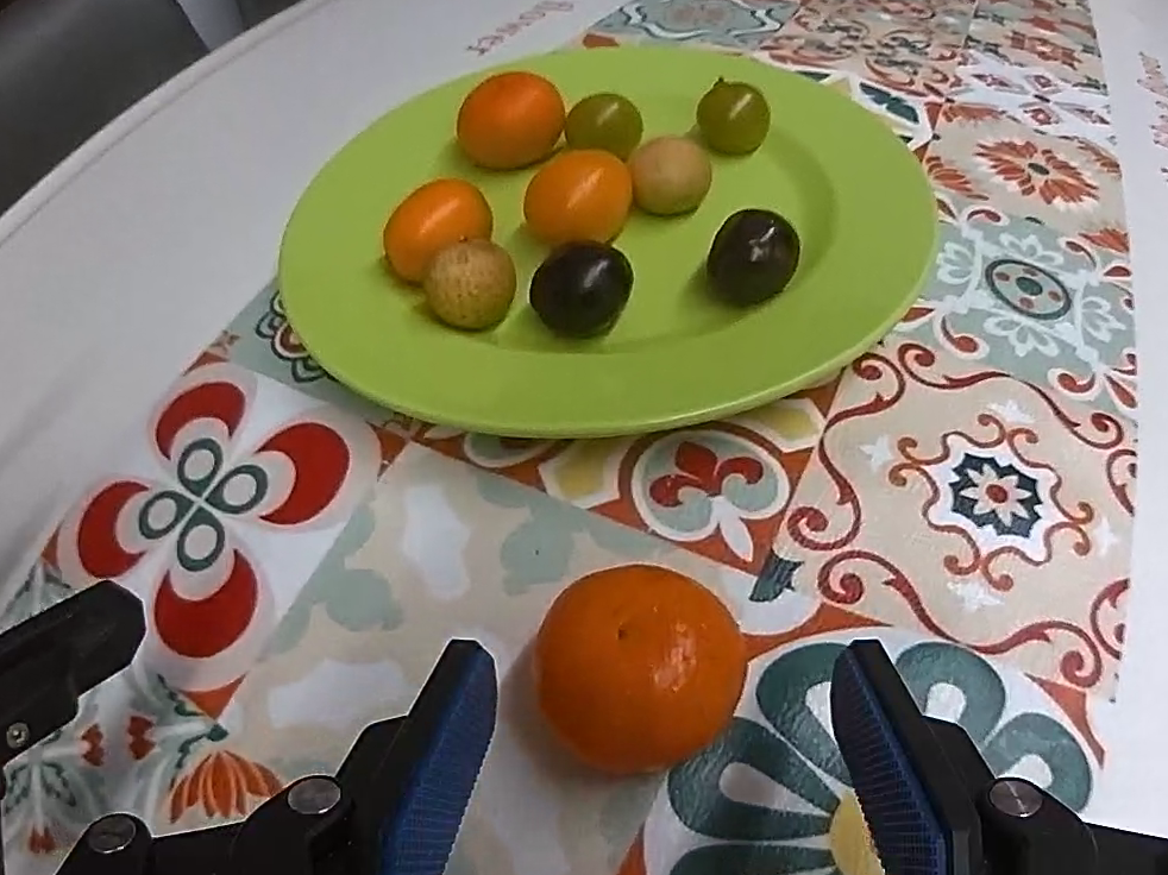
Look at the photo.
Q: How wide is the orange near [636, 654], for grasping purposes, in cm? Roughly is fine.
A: 4 centimetres
